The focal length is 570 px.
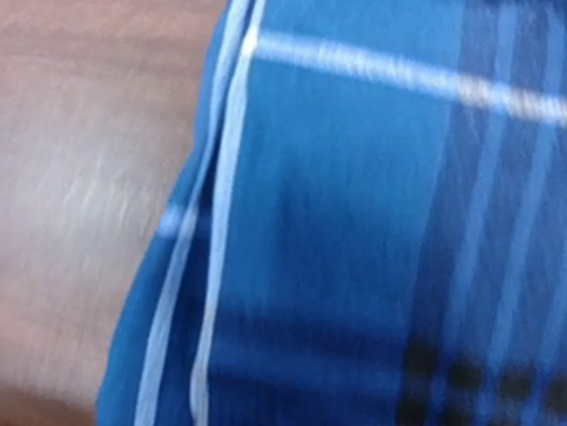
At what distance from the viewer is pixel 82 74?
14.3 centimetres

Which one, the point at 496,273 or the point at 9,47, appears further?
the point at 9,47

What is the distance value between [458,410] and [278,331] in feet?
0.107

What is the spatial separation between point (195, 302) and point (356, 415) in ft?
0.109

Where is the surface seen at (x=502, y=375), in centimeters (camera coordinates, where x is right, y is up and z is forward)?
(3.6, -2.6, 8.4)

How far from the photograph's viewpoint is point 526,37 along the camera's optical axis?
3.32 inches

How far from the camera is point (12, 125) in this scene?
146 mm

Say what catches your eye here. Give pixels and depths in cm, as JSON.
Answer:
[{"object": "blue cloth", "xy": [439, 270], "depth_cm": 8.5}]

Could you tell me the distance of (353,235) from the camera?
8.7cm

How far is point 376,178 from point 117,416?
2.49 inches

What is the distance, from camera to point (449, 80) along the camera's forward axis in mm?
84

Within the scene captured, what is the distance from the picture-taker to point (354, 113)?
8.6 centimetres

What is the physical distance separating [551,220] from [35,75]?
135 millimetres

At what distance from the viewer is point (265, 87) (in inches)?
3.49

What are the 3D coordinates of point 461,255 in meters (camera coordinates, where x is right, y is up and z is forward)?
(0.027, -0.006, 0.084)

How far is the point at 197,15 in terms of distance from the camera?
0.457ft

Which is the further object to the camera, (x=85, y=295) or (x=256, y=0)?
(x=85, y=295)
